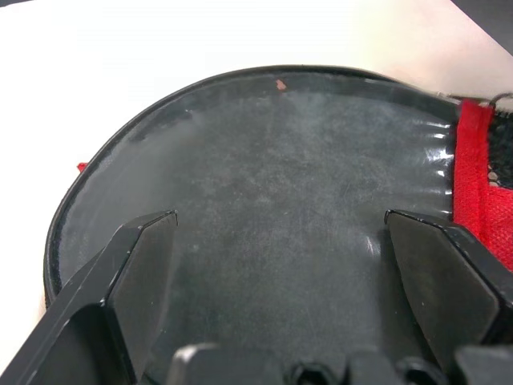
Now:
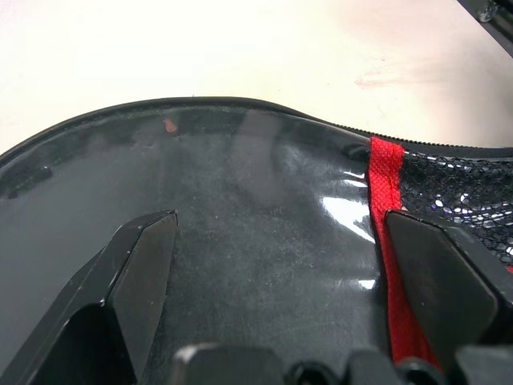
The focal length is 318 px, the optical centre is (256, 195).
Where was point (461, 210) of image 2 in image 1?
hidden
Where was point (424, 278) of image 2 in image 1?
on the gripper
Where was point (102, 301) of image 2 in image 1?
on the gripper
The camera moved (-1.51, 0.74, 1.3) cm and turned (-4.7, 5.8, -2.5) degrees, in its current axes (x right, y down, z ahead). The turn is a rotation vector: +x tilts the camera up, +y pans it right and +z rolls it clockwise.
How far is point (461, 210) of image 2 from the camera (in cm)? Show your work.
In image 1: hidden, so can't triangulate
Depth ≈ 10.3 cm
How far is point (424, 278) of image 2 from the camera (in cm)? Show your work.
In image 1: it moves with the camera, so can't triangulate
Depth ≈ 8.2 cm
